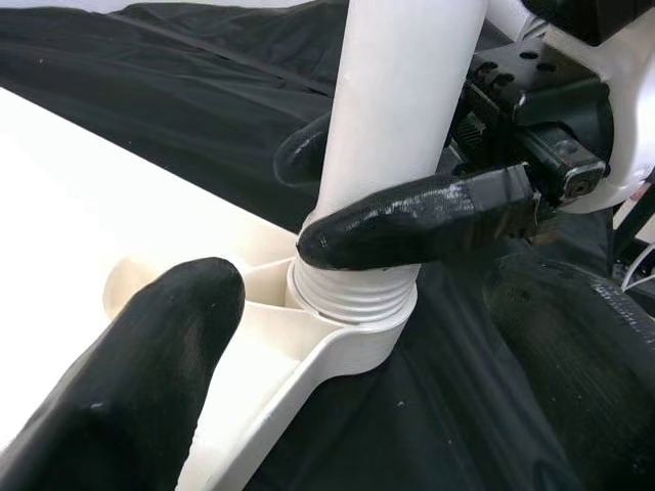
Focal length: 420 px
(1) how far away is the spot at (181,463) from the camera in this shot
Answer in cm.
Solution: 7.0 centimetres.
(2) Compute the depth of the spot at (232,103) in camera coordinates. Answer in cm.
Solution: 37.1 centimetres.
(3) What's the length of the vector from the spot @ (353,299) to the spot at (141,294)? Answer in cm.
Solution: 10.0 centimetres.
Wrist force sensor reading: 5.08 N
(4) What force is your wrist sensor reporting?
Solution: My wrist force sensor reports 5.08 N.
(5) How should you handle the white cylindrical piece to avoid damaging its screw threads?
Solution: Keep it lined up straight with the socket and turn it gently, without forcing it.
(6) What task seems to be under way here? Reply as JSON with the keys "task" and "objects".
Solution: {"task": "screwing or unscrewing a white leg at the corner of a white panel", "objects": ["white threaded leg", "white panel with corner socket"]}
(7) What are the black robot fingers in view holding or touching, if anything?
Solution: Black fingers are around a white cylindrical leg, near its threaded end.
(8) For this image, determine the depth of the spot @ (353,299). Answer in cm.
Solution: 16.4 centimetres.
